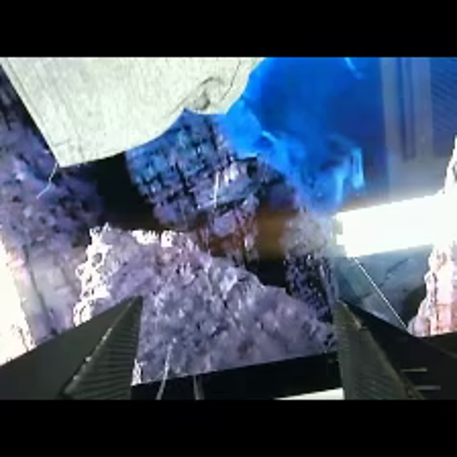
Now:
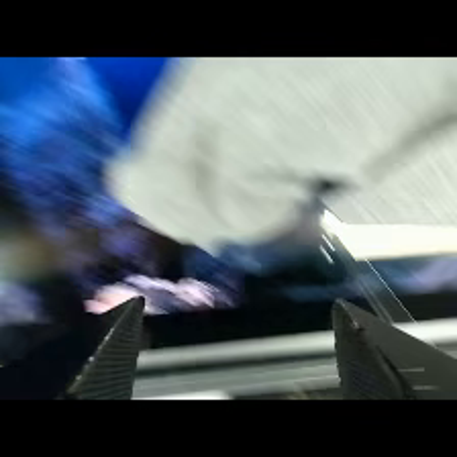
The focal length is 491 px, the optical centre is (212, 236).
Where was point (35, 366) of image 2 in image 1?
on the gripper
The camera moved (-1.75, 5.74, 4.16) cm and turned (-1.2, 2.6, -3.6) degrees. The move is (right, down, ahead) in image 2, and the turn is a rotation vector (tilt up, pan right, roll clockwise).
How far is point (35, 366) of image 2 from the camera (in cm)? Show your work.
Same point in image 1: it moves with the camera, so can't triangulate
Depth by eye ≈ 8.0 cm
